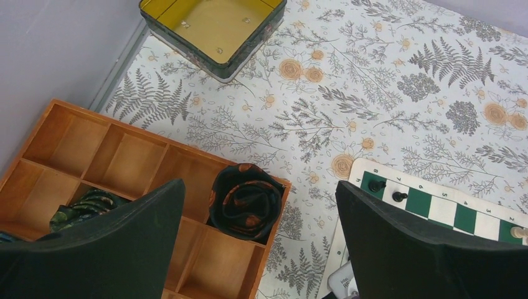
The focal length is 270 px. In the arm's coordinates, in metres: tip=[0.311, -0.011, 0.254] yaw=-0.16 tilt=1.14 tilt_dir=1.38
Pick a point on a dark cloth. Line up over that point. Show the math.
Dark cloth: pixel (246, 193)
Spot straight below the gripper: (252, 208)
Gap right in the image: about -0.008 m
Gap up in the image: about 0.018 m
Image right, in the arm's axes = (cos(yaw), sin(yaw)) = (cos(-0.16), sin(-0.16)) = (0.987, -0.159)
Image up, in the arm's axes = (-sin(yaw), cos(yaw)) = (0.159, 0.987)
Move = gap right * image right + gap up * image up = -0.008 * (0.987, -0.159) + 0.018 * (0.159, 0.987) = (-0.005, 0.019) m
Target = tip + move = (0.311, -0.011) + (-0.005, 0.019) = (0.306, 0.008) m
Length of the move = sqrt((-0.005)^2 + 0.019^2) = 0.01965 m
Already lined up (within 0.02 m)? 0.01965 < 0.02, so yes
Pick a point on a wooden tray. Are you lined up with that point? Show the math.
Wooden tray: pixel (84, 152)
Spot straight below the gripper: (252, 208)
Gap right in the image: about -0.246 m
Gap up in the image: about 0.080 m
Image right, in the arm's axes = (cos(yaw), sin(yaw)) = (cos(-0.16), sin(-0.16)) = (0.987, -0.159)
Image up, in the arm's axes = (-sin(yaw), cos(yaw)) = (0.159, 0.987)
Move = gap right * image right + gap up * image up = -0.246 * (0.987, -0.159) + 0.080 * (0.159, 0.987) = (-0.230, 0.118) m
Target = tip + move = (0.311, -0.011) + (-0.230, 0.118) = (0.081, 0.107) m
Length of the move = sqrt((-0.230)^2 + 0.118^2) = 0.259 m
Lined up (within 0.02 m)? 0.259 >= 0.02, so no
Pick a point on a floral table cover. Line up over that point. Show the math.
Floral table cover: pixel (383, 81)
Spot straight below the gripper: (252, 208)
Gap right in the image: about 0.219 m
Gap up in the image: about 0.217 m
Image right, in the arm's axes = (cos(yaw), sin(yaw)) = (cos(-0.16), sin(-0.16)) = (0.987, -0.159)
Image up, in the arm's axes = (-sin(yaw), cos(yaw)) = (0.159, 0.987)
Move = gap right * image right + gap up * image up = 0.219 * (0.987, -0.159) + 0.217 * (0.159, 0.987) = (0.251, 0.179) m
Target = tip + move = (0.311, -0.011) + (0.251, 0.179) = (0.562, 0.168) m
Length of the move = sqrt(0.251^2 + 0.179^2) = 0.308 m
Already lined up (within 0.02 m)? 0.308 >= 0.02, so no
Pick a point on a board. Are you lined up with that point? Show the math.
Board: pixel (439, 204)
Spot straight below the gripper: (252, 208)
Gap right in the image: about 0.285 m
Gap up in the image: about 0.012 m
Image right, in the arm's axes = (cos(yaw), sin(yaw)) = (cos(-0.16), sin(-0.16)) = (0.987, -0.159)
Image up, in the arm's axes = (-sin(yaw), cos(yaw)) = (0.159, 0.987)
Move = gap right * image right + gap up * image up = 0.285 * (0.987, -0.159) + 0.012 * (0.159, 0.987) = (0.283, -0.033) m
Target = tip + move = (0.311, -0.011) + (0.283, -0.033) = (0.594, -0.044) m
Length of the move = sqrt(0.283^2 + (-0.033)^2) = 0.285 m
Lined up (within 0.02 m)? 0.285 >= 0.02, so no
